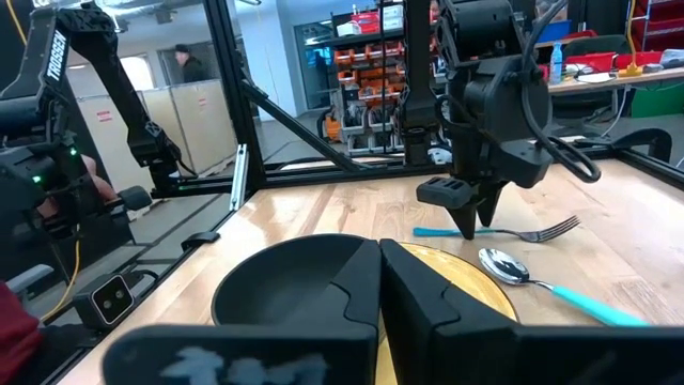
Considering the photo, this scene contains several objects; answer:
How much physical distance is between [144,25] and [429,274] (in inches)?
210.50

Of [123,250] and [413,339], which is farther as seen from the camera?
[123,250]

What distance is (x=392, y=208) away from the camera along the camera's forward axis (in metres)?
0.59

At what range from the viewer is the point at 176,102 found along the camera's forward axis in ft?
11.29

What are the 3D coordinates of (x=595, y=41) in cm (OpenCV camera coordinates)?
(185.0, -112.1, 249.8)

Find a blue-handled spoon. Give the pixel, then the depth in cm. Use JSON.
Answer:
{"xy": [513, 270], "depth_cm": 36.9}

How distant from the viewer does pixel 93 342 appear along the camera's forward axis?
1.198 ft

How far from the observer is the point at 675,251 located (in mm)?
370

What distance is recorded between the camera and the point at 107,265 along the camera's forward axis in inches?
93.40

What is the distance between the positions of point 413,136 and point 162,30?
15.610 ft

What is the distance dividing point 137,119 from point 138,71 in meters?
4.20

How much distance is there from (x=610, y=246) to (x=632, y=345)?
0.46 meters

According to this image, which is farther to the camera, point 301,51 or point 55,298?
point 301,51

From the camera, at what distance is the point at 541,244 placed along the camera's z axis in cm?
42.4

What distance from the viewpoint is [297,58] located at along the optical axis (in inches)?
195.25

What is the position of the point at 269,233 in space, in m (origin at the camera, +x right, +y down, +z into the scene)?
(-0.120, 0.064, 0.566)

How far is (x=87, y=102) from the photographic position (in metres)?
2.69
